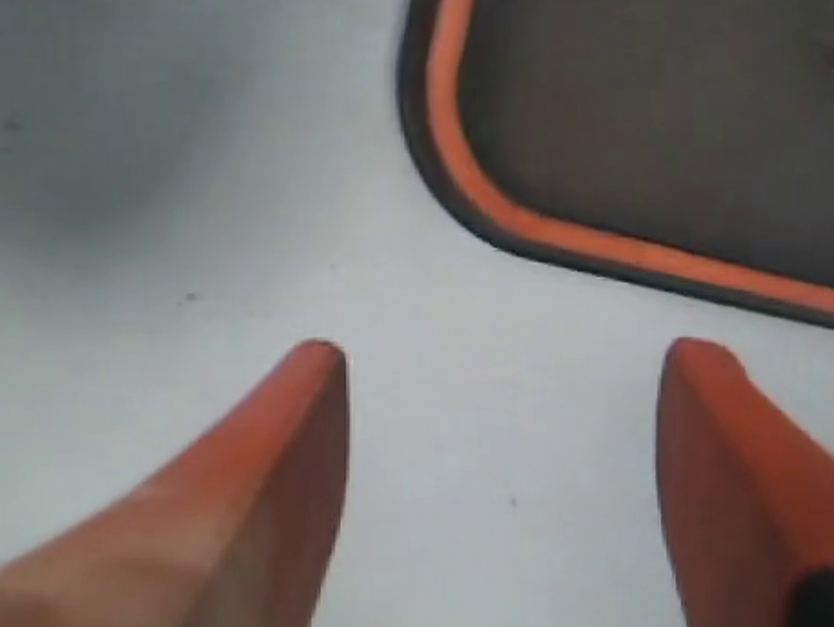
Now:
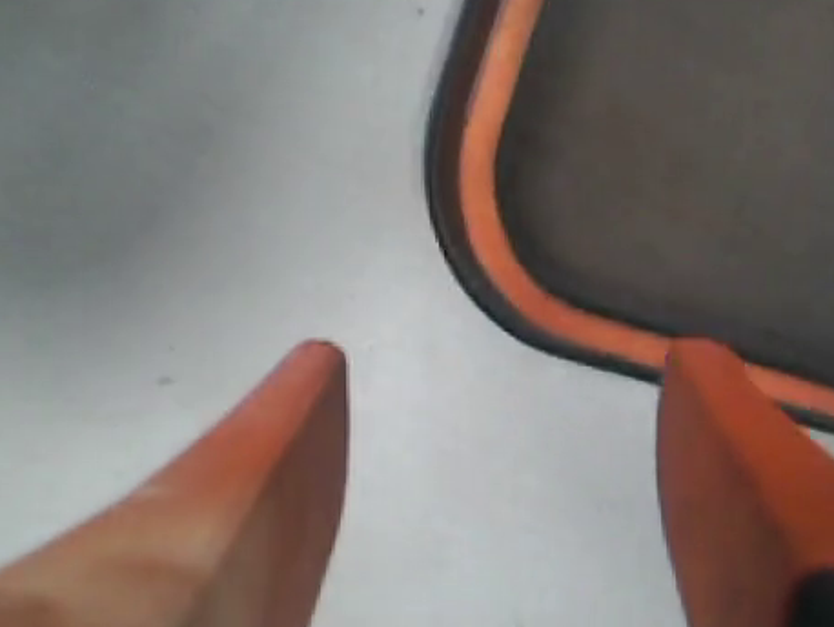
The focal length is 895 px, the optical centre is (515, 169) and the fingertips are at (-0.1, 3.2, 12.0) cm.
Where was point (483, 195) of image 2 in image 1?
[450, 125]
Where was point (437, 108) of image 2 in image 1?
[404, 55]
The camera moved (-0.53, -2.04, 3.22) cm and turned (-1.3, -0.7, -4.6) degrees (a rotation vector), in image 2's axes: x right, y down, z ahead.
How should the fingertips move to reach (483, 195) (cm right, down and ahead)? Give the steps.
Match in image 1: (450, 125)
Lens distortion: small
Corrected for the turn = (450, 125) rotated by (1.3, 0.7, 4.6) degrees = (465, 100)
Parallax in y = 100 - 195 = -95 px
Pixels from centre = 100 - 169 = -69 px
Depth = (focal length * move down - pixels from centre * move ahead) / parallax = (895 * (-2.04) - (-69) * 3.22) / (-95) = (-1825.8 - (-222.18)) / (-95) = -1603.62 / (-95) = 16.9 cm
Right of the camera = (x - centre x) * depth / focal length = (483 - 515) * 16.9 / 895 = -0.6 cm
Down from the camera = (y - centre y) * depth / focal length = (195 - 169) * 16.9 / 895 = 0.5 cm
Offset = (right, down, depth) - fingertips = (-0.6, 0.5, 16.9) - (-0.1, 3.2, 12.0) = (-0.5, -2.7, 4.9) cm
Between the fingers? no
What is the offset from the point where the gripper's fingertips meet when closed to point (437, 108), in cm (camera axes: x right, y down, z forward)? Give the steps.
Match in image 1: (404, 55)
Lens distortion: small
Corrected for the turn = (404, 55) rotated by (1.3, 0.7, 4.6) degrees = (425, 26)
Parallax in y = 26 - 108 = -82 px
Pixels from centre = 26 - 169 = -143 px
Depth = (focal length * move down - pixels from centre * move ahead) / parallax = (895 * (-2.04) - (-143) * 3.22) / (-82) = (-1825.8 - (-460.46)) / (-82) = -1365.34 / (-82) = 16.7 cm
Right of the camera = (x - centre x) * depth / focal length = (437 - 515) * 16.7 / 895 = -1.5 cm
Down from the camera = (y - centre y) * depth / focal length = (108 - 169) * 16.7 / 895 = -1.1 cm
Offset = (right, down, depth) - fingertips = (-1.5, -1.1, 16.7) - (-0.1, 3.2, 12.0) = (-1.4, -4.3, 4.7) cm
Between the fingers? no
